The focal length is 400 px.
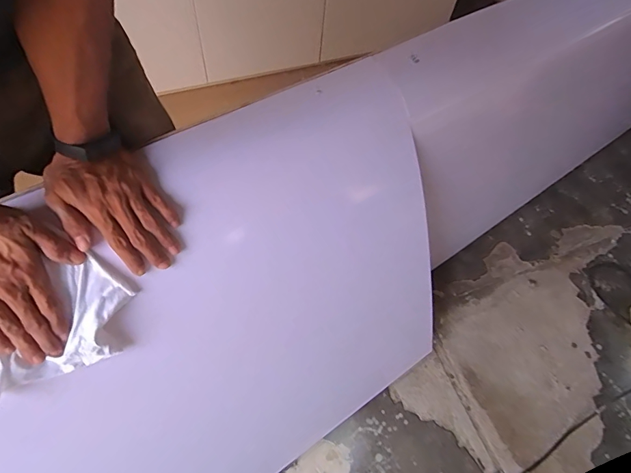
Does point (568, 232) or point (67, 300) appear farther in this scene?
point (568, 232)

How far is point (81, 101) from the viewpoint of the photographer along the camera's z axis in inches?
15.86

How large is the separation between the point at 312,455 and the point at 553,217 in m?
1.083

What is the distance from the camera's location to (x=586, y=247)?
1.296m

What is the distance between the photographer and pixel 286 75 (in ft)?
4.634

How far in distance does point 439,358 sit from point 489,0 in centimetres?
212.8

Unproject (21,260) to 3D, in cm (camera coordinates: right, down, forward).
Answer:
(-30.5, 2.5, 42.5)

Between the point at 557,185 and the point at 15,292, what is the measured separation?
165.5cm

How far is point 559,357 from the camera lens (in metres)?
1.084

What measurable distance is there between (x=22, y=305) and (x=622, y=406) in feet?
4.301

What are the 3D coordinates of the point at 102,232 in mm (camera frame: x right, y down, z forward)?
(-239, -4, 458)

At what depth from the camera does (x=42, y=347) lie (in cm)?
45.7

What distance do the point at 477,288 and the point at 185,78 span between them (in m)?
1.101

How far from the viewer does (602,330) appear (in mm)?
1133

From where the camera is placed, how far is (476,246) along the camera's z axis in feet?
4.119

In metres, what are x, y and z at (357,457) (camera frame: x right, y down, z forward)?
(0.096, 0.502, 0.906)

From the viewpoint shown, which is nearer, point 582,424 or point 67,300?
point 67,300

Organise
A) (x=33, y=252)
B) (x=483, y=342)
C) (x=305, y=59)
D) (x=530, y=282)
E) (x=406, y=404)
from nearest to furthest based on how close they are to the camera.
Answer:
(x=33, y=252), (x=406, y=404), (x=483, y=342), (x=530, y=282), (x=305, y=59)

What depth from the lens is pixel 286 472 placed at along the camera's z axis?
878 millimetres

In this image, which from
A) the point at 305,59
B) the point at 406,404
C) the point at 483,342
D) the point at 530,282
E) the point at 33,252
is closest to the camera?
the point at 33,252

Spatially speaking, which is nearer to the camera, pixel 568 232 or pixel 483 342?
pixel 483 342

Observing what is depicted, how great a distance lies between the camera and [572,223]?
1.333 meters

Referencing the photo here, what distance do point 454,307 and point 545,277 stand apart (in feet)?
1.080
